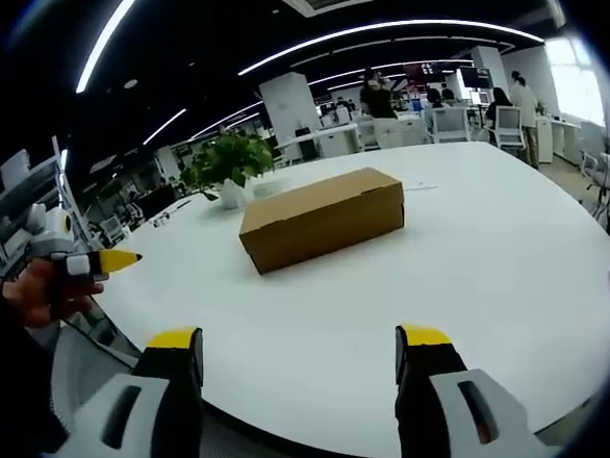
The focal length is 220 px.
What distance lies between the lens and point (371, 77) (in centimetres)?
219.3

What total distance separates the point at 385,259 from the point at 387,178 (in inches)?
6.10

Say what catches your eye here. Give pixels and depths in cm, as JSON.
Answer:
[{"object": "box", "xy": [325, 219], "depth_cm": 36.4}]

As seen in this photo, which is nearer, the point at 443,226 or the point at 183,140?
the point at 443,226

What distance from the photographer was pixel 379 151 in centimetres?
101.3

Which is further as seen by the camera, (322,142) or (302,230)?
(322,142)

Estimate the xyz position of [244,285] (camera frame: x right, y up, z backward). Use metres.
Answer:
(-0.111, -0.103, -0.380)

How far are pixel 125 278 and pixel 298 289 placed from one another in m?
0.699

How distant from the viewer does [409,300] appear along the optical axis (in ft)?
0.816

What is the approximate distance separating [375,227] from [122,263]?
39.4cm

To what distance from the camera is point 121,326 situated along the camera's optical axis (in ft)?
1.131

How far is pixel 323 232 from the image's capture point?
0.374 meters

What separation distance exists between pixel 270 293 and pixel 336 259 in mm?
126

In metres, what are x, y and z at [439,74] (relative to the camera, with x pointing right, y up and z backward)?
(1.894, 2.157, -2.041)

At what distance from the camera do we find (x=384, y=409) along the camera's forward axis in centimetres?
14.1

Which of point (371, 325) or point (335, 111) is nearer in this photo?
point (371, 325)

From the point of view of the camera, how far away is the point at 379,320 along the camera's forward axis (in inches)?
9.43

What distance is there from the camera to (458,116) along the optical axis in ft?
5.851
